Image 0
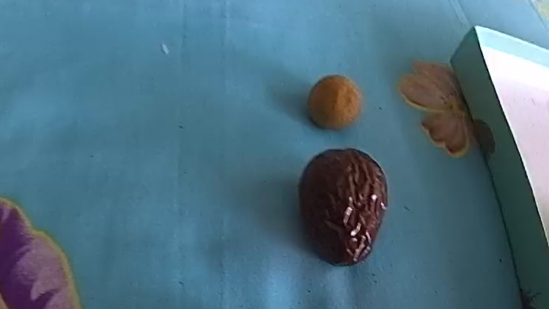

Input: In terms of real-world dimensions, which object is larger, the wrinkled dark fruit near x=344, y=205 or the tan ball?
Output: the wrinkled dark fruit
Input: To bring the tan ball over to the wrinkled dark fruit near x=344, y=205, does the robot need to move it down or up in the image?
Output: down
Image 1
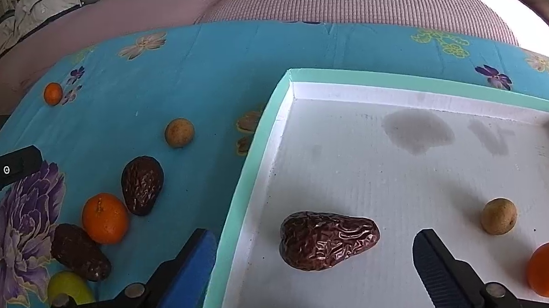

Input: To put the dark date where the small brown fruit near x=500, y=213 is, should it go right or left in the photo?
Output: right
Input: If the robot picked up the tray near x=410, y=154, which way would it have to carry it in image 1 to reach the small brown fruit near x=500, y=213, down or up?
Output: down
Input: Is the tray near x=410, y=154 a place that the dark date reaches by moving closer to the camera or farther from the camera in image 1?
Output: farther
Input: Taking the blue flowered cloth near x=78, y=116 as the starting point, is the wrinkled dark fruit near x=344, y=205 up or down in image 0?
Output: down
